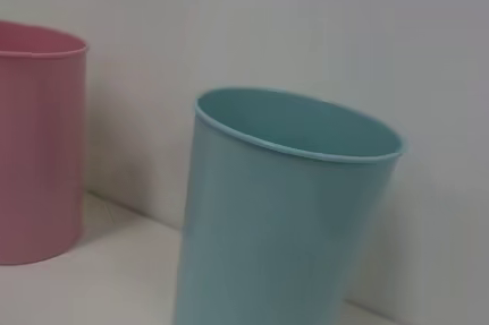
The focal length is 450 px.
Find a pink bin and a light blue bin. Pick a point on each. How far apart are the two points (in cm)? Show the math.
Pink bin: at (18, 160), depth: about 42.3 cm
Light blue bin: at (279, 255), depth: about 31.5 cm
Offset in the image plane: about 25.0 cm
Depth offset = 42.3 - 31.5 = 10.8 cm
Total distance = sqrt(offset in the image plane^2 + depth offset^2) = sqrt(25.0^2 + 10.8^2) = 27.2 cm
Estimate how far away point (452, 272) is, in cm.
45.0
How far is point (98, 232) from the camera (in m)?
0.556
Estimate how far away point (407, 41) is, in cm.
39.2
